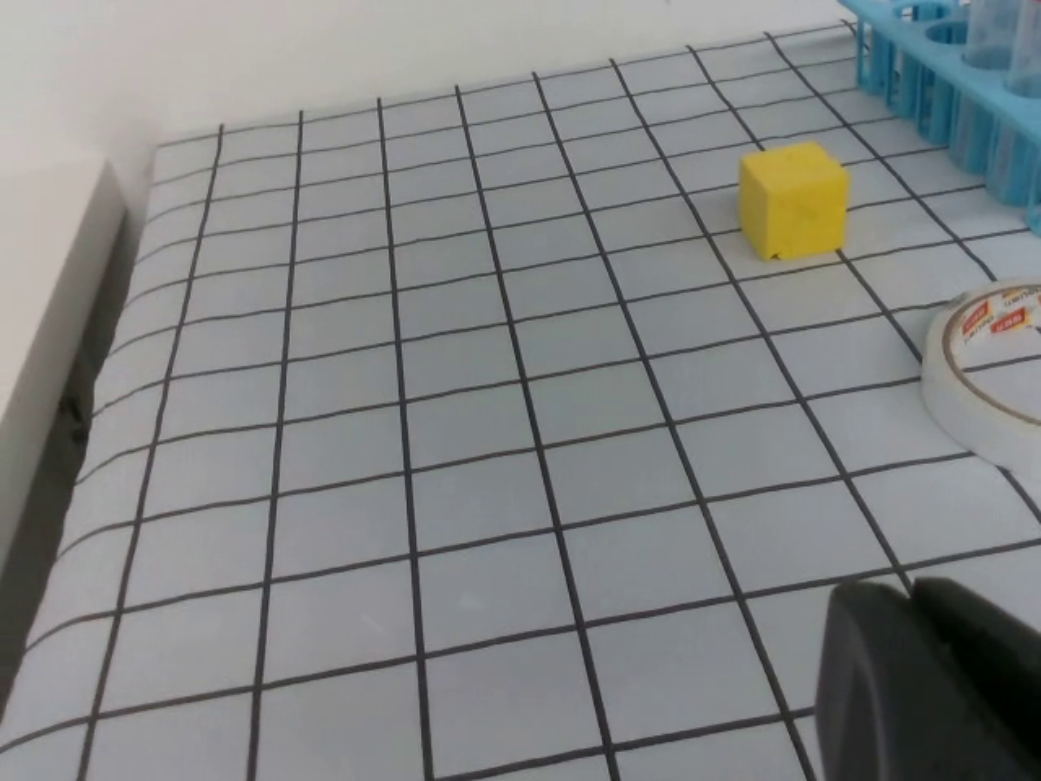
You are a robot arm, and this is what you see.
If someone who confuses left with right were asked to point at the object on the left here, which would they point at, the test tube at pixel x=981, y=44 or the yellow block at pixel x=792, y=187?
The test tube
If every pixel's y is replaced by the image height minus y, which side of the yellow block at pixel x=792, y=187 does the test tube at pixel x=981, y=44 land on, left or right?
Right
Suppose you trimmed away the right half of the picture. Would most of the tape roll at pixel x=1002, y=435 remain?
No
Rejecting the object shown higher in the frame, which of the test tube at pixel x=981, y=44 or the tape roll at pixel x=1002, y=435 would be chosen?
The tape roll
